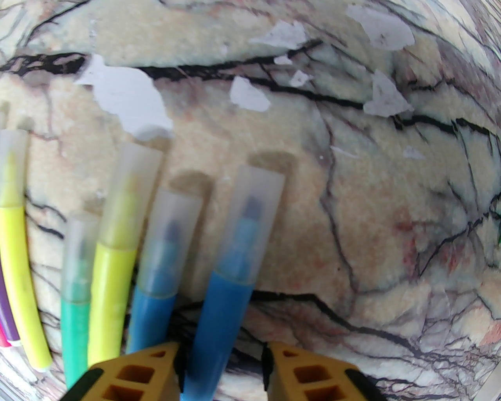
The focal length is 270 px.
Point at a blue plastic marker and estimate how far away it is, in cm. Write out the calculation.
Position in the image: (258, 187)
Edge pixels: (209, 281), (251, 292)
Size in the image = sqrt((251 - 209)^2 + (292 - 281)^2) = 43 px
Real size: about 1.4 cm
Depth = focal length * real size / size in the image = 270 * 1.4 / 43 = 8.8 cm
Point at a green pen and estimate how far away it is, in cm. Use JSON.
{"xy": [82, 226], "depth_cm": 8.6}
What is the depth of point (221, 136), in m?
0.09
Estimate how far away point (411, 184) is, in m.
0.09
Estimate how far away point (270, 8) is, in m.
0.08
